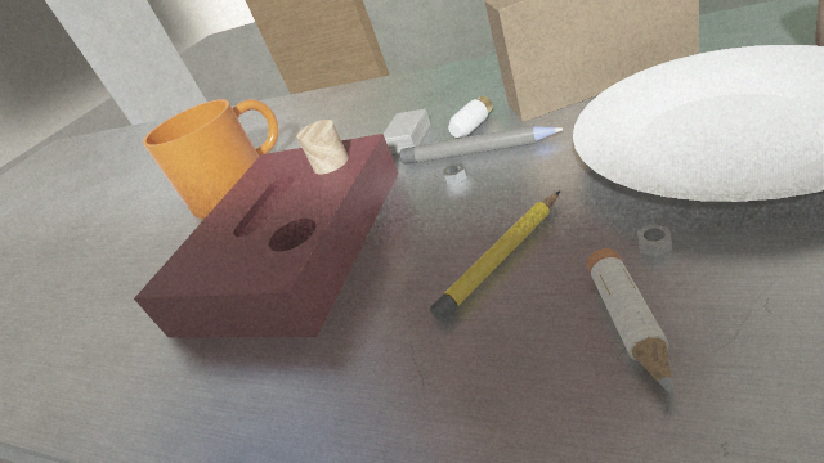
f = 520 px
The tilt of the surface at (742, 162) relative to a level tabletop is 0°.
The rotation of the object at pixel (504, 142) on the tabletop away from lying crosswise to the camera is 14°.
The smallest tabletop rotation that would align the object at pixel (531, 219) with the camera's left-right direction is 44°.
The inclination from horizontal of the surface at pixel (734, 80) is 23°.
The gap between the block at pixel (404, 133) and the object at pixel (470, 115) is 0.031 meters.
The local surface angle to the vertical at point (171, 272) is 90°.
